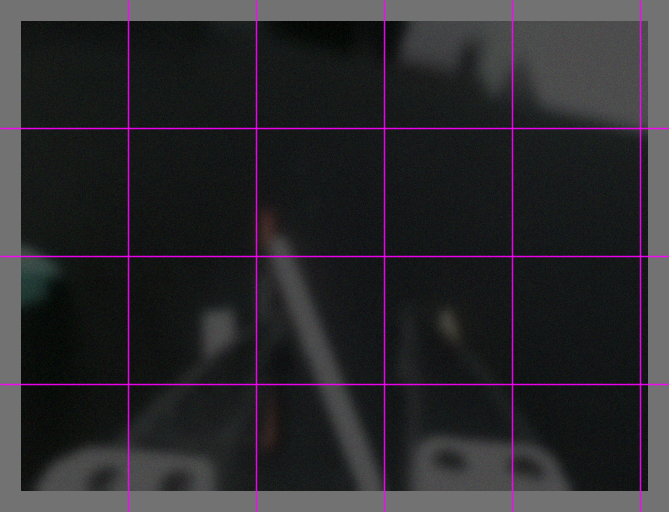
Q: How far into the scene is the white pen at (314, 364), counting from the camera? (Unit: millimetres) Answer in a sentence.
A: Looking through the camera, the white pen at (314, 364) is about 234 mm away.
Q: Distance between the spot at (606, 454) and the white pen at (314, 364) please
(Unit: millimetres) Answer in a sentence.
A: The 3D distance between the spot at (606, 454) and the white pen at (314, 364) comes to 160 mm.
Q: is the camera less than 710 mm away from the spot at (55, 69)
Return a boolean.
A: true
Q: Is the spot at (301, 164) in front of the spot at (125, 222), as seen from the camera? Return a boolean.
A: false
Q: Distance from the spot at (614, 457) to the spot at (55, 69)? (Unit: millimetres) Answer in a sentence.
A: The segment joining the spot at (55, 69) and the spot at (614, 457) has a length of 425 mm.
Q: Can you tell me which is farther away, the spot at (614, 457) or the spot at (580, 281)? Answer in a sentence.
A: Of the spot at (614, 457) and the spot at (580, 281), the one farther from the camera is the spot at (580, 281).
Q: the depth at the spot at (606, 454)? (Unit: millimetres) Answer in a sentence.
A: Relative to the camera, the spot at (606, 454) sits at a depth of 232 mm.
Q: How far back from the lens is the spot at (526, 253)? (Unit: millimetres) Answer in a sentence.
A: Seen from the camera, the spot at (526, 253) lies at a depth of 292 mm.
